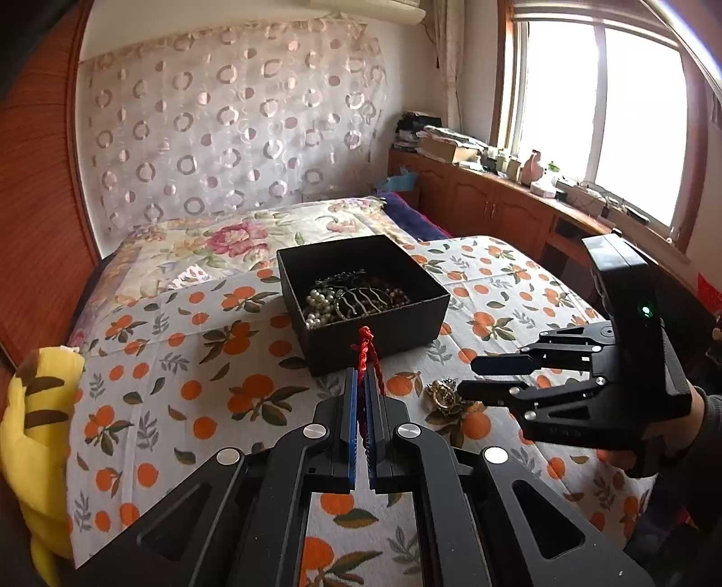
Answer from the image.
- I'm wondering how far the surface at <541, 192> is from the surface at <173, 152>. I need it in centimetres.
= 231.1
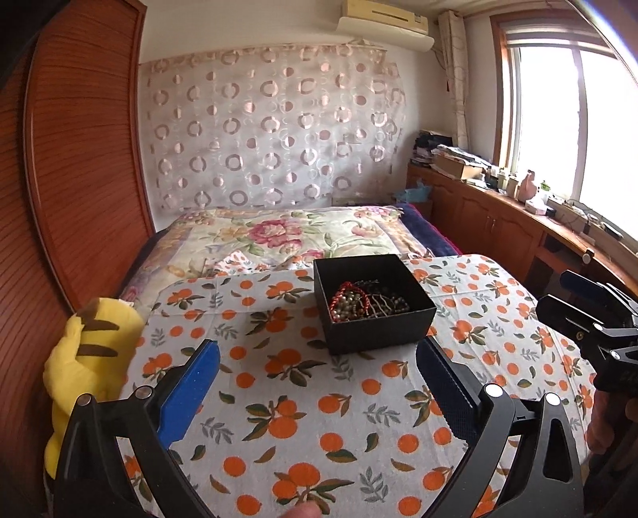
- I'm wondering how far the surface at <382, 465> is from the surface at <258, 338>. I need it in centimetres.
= 20.8
